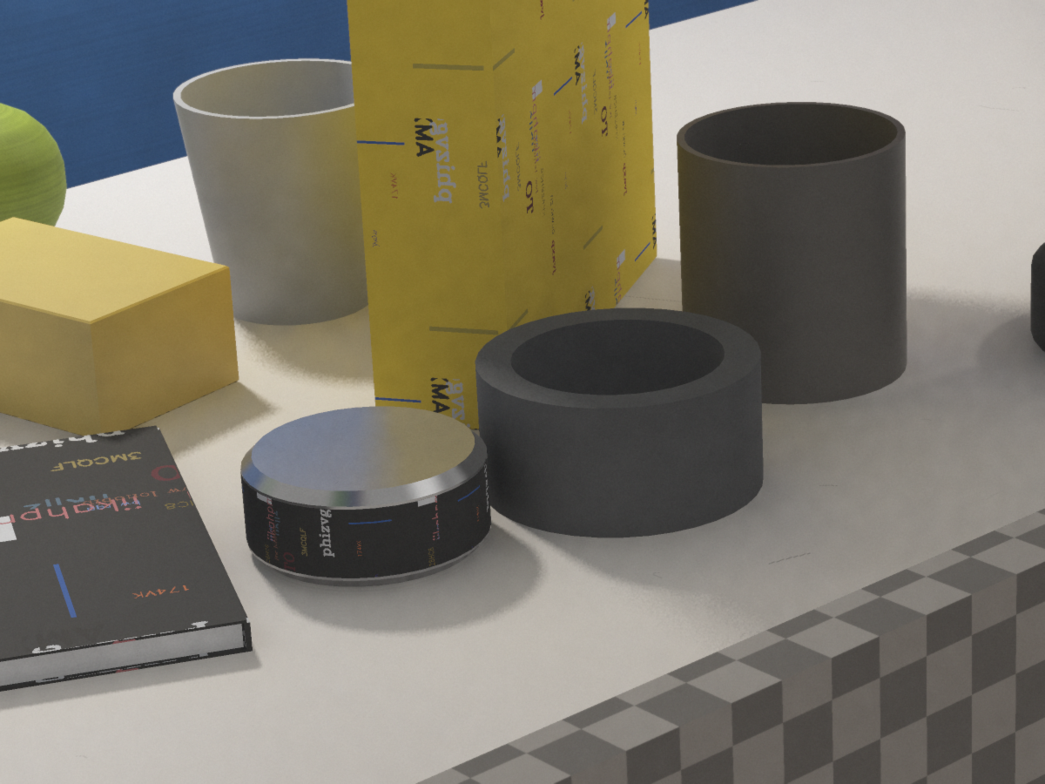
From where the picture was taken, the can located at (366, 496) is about 106cm away.
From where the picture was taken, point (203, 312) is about 124cm away.
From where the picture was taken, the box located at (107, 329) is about 120cm away.
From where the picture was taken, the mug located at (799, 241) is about 119cm away.
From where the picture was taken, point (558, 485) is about 110cm away.
